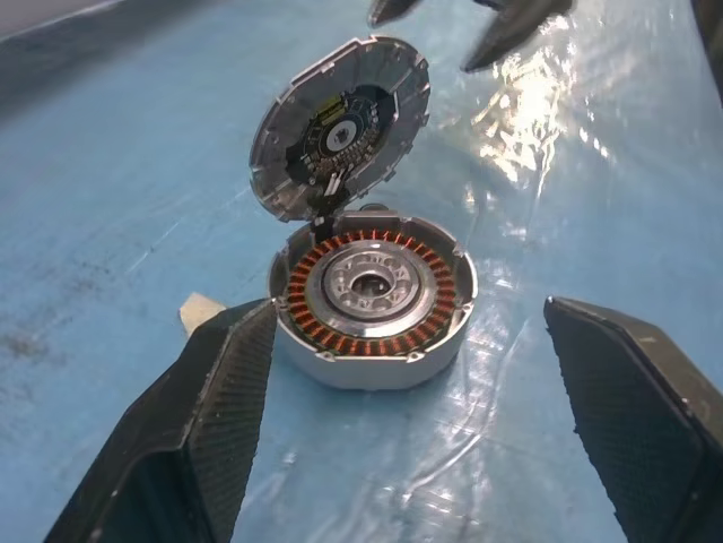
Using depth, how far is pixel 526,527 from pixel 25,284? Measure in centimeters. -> 28.0 centimeters
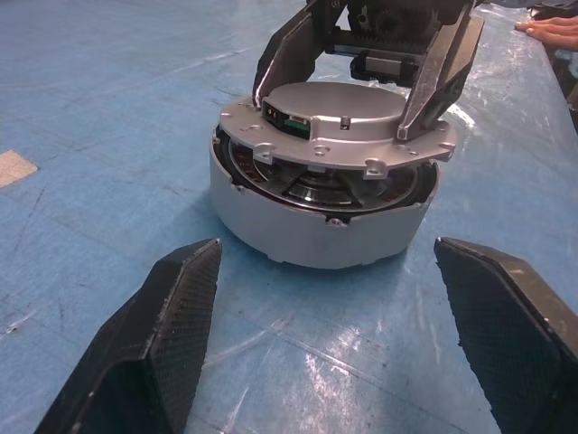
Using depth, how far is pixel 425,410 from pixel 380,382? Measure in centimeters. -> 1.5 centimeters
